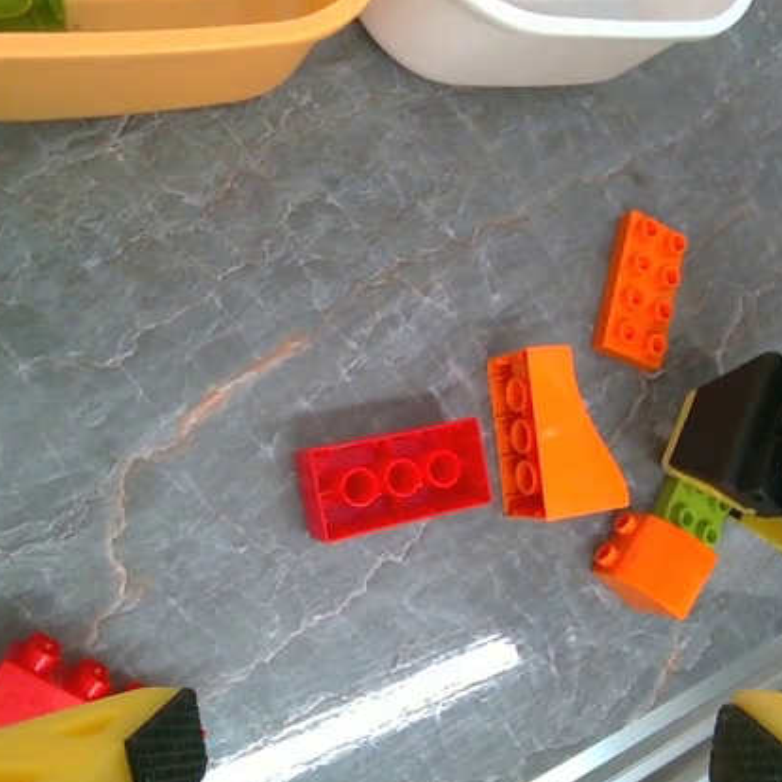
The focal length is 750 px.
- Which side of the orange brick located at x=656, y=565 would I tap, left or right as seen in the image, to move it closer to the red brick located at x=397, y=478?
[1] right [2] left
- [1] right
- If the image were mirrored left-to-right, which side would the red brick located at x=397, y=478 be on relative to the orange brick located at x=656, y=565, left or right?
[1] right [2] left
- [1] right
